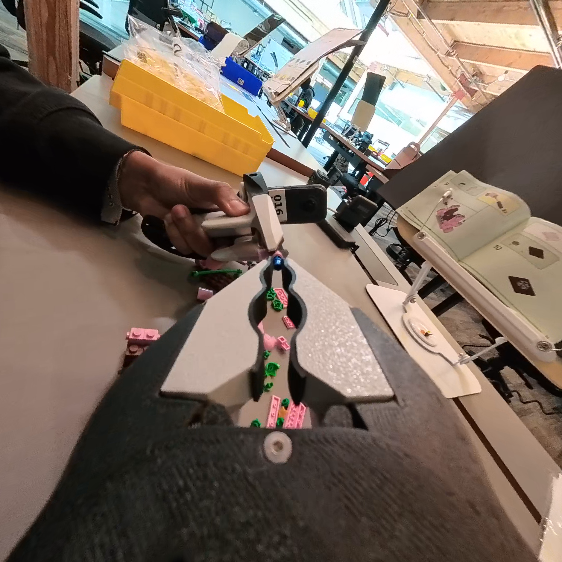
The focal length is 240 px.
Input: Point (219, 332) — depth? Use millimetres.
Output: It's roughly 82 millimetres from the lens.
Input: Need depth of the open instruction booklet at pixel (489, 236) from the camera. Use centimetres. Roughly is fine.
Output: The open instruction booklet at pixel (489, 236) sits about 33 centimetres away.
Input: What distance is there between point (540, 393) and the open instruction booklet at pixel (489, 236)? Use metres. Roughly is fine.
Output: About 3.40 metres.
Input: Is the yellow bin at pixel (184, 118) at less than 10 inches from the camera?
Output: no
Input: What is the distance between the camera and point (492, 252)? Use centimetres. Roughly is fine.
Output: It's about 32 centimetres away.
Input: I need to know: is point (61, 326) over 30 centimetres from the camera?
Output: no
